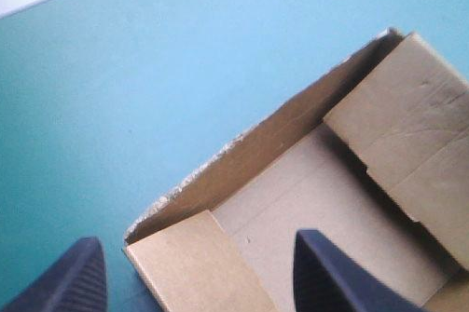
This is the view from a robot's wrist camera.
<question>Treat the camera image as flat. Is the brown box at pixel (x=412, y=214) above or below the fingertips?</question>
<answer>The brown box at pixel (x=412, y=214) appears above the fingertips in the camera image.</answer>
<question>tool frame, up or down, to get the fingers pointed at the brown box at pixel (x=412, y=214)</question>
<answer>It's down.</answer>
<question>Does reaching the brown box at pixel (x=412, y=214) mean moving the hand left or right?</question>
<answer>That's right.</answer>
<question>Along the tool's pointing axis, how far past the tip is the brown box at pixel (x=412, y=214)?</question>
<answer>9.3 inches ahead.</answer>
